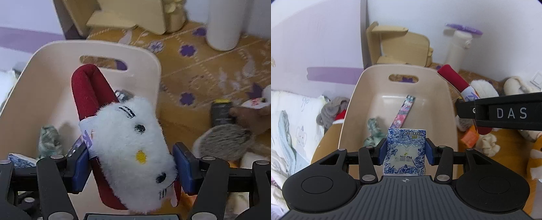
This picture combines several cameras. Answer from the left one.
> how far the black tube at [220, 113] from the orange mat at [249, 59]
It's about 0.145 meters.
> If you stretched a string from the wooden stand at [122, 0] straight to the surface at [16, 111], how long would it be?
roughly 0.281 meters
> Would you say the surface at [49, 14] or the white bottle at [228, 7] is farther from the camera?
The surface at [49, 14].
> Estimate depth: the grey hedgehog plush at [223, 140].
Looks like 0.313 meters.
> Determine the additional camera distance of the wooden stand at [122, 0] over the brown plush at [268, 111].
by 0.140 meters
